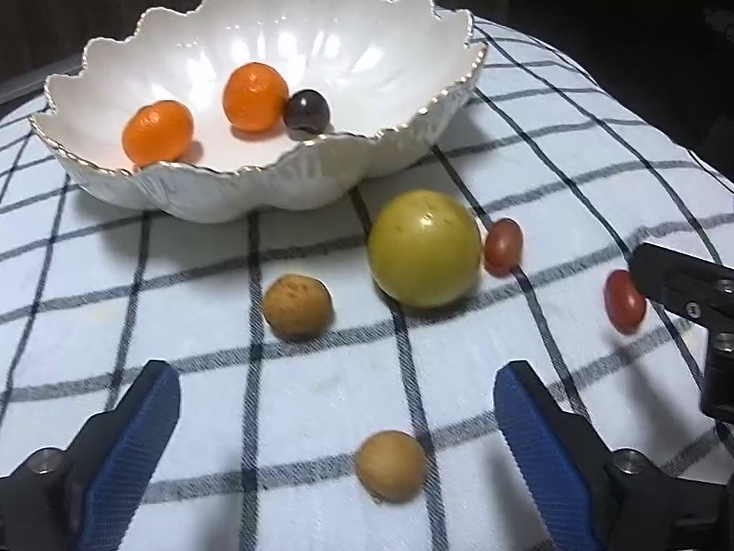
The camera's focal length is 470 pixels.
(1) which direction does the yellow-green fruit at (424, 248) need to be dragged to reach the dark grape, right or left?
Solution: left
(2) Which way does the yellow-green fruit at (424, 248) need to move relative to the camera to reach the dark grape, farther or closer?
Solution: farther
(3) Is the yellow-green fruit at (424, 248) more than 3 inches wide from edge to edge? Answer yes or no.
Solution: No
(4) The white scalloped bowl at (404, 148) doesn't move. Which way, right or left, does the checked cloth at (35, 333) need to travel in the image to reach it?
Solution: right
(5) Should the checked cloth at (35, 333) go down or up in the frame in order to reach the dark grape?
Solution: up
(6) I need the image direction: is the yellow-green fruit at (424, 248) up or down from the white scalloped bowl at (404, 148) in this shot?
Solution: down
